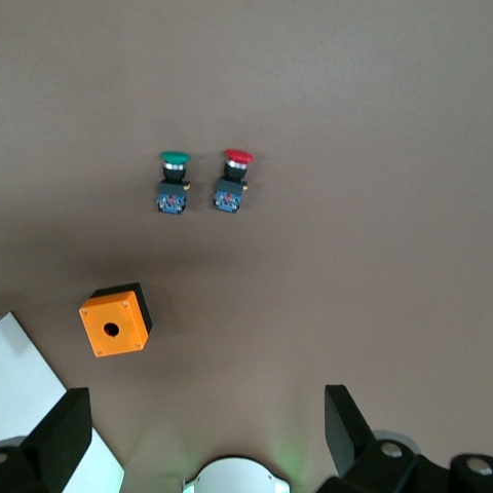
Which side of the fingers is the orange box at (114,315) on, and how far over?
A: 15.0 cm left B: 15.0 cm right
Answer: A
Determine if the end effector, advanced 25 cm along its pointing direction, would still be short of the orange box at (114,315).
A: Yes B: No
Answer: A
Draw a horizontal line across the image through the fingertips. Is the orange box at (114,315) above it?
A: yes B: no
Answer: A
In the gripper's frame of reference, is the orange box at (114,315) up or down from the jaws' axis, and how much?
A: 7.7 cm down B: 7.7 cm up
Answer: A
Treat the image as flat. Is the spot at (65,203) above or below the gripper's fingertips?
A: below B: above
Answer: B
